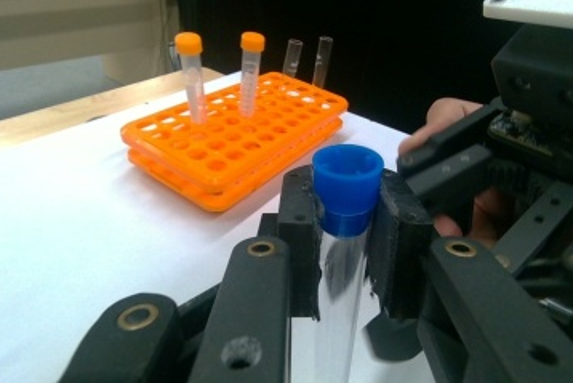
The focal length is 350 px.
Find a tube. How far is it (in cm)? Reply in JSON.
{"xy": [188, 40], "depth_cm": 28.4}
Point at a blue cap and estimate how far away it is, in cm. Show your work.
Position in the image: (348, 164)
Edge pixels: (314, 190), (378, 190)
Span in pixels = 378 − 314 = 64 px
True span ≈ 1.7 cm
Distance from the camera = focal length × true span / span in pixels = 350 × 1.7 / 64 = 9.3 cm
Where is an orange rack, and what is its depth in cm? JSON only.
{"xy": [213, 159], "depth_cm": 29.8}
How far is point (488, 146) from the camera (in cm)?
15.1
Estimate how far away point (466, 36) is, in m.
0.850
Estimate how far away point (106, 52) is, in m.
1.518
